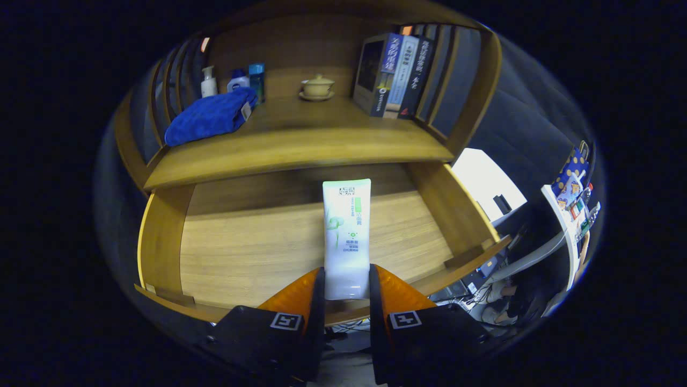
- Which way must the camera pan, left or right, for the wooden drawer at [232, 234] to arrive at the middle of the frame?
- left
- With 12 o'clock as straight ahead, which is closer to the direction of the wooden drawer at [232, 234] for a viewer at the camera looking where it looks: 3 o'clock or 9 o'clock?
- 9 o'clock
